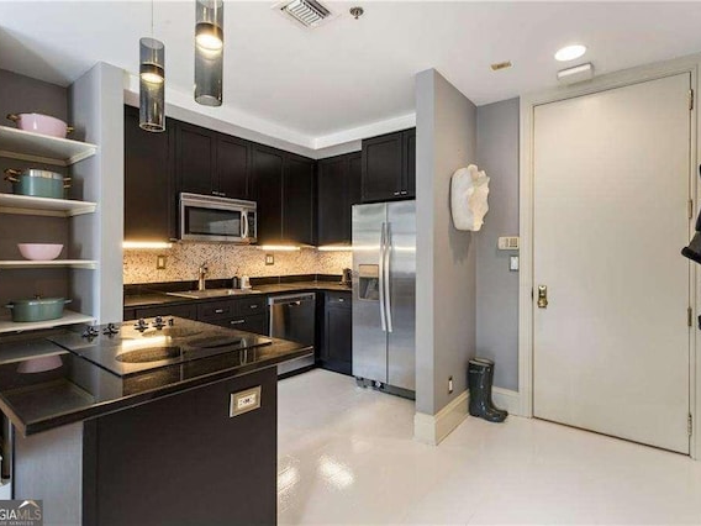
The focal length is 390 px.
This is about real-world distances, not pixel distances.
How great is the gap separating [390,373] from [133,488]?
2573 millimetres

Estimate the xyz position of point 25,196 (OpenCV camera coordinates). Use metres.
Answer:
(-2.01, -0.41, 2.45)

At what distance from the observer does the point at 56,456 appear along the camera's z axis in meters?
1.24

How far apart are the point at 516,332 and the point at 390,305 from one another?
106cm

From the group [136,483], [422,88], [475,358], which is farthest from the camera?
[475,358]

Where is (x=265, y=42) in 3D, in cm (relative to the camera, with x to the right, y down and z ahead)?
(-51, -133, 236)

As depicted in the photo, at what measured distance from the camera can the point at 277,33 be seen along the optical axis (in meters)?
2.27

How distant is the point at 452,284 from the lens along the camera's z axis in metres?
2.92

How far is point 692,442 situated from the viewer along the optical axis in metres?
2.42

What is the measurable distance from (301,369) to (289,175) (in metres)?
2.15

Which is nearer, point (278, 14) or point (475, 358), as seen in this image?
point (278, 14)

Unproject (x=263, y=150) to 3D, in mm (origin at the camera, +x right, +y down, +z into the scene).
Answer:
(-913, -1188, 4112)

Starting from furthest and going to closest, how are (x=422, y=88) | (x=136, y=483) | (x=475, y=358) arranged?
(x=475, y=358) → (x=422, y=88) → (x=136, y=483)

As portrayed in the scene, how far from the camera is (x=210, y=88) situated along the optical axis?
1.33 m

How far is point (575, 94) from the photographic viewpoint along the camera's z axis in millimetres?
2822

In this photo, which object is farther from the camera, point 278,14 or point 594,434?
point 594,434

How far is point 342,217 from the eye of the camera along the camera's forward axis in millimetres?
4410

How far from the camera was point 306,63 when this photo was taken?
103 inches

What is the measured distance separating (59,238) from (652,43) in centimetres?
424

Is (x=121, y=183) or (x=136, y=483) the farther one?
(x=121, y=183)

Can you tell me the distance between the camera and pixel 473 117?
3249 mm

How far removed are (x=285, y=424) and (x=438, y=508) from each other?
1379mm

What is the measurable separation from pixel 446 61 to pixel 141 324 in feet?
7.93
